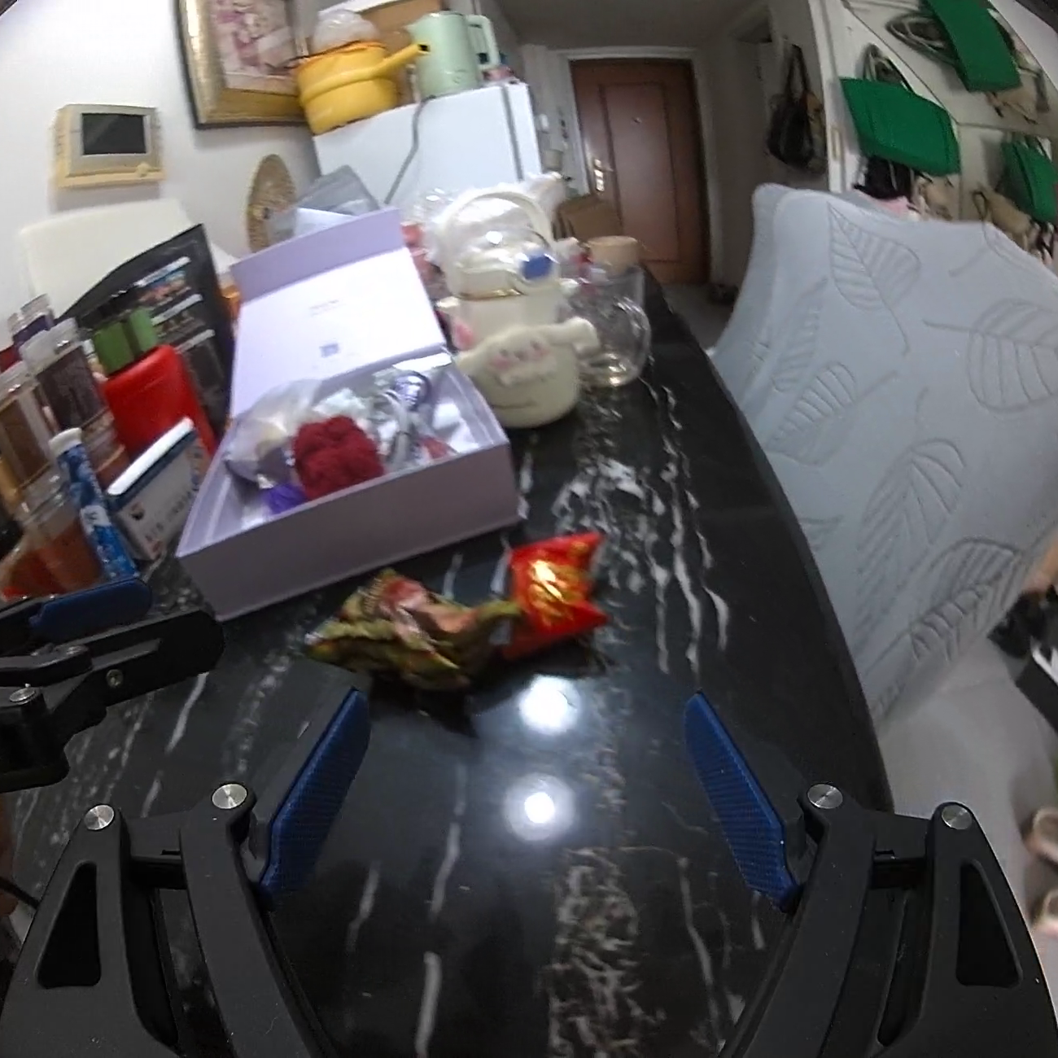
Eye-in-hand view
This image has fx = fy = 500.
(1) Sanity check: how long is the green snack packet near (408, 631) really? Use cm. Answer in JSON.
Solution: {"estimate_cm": 7.8}
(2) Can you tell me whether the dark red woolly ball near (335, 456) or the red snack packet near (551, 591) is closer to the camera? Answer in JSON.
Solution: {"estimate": "red snack packet"}
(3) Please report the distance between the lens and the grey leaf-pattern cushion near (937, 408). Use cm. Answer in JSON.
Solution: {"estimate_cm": 25.4}
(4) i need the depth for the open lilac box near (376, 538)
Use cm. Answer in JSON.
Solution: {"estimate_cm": 29.8}
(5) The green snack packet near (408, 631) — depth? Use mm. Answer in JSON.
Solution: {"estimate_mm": 209}
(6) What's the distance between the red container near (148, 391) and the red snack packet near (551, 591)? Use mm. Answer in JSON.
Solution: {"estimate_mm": 448}
